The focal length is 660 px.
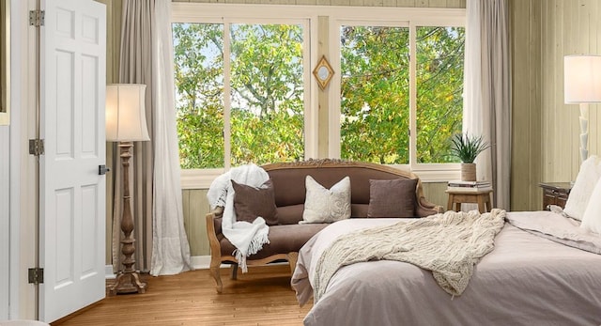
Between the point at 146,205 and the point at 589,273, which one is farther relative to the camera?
the point at 146,205

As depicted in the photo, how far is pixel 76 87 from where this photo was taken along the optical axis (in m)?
4.47

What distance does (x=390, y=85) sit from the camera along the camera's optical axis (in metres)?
6.38

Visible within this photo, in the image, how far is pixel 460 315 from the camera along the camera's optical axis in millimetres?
2771

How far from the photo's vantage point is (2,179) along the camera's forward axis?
12.4 ft

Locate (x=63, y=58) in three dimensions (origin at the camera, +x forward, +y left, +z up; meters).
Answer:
(4.33, 1.56, 0.68)

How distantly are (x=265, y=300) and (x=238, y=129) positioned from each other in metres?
1.93

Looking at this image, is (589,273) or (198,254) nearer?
(589,273)

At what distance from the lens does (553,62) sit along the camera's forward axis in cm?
600

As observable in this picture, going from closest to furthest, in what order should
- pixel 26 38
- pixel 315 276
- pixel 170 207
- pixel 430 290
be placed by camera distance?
pixel 430 290, pixel 315 276, pixel 26 38, pixel 170 207

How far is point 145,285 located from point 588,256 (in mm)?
3488

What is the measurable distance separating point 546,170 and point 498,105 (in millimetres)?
752

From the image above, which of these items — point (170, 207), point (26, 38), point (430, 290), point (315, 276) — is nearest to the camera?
point (430, 290)

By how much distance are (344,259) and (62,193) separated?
7.21 ft

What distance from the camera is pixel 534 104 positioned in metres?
6.32

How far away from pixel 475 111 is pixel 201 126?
261 centimetres

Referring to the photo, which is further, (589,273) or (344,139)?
(344,139)

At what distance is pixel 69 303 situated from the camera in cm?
441

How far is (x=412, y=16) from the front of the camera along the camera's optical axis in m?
6.32

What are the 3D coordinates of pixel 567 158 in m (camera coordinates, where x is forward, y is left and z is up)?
(5.79, -2.35, 0.04)

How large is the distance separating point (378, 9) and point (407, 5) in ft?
0.94

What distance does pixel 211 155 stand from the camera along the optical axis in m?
6.22

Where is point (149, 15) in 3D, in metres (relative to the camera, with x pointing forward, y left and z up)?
(5.85, 1.34, 1.31)
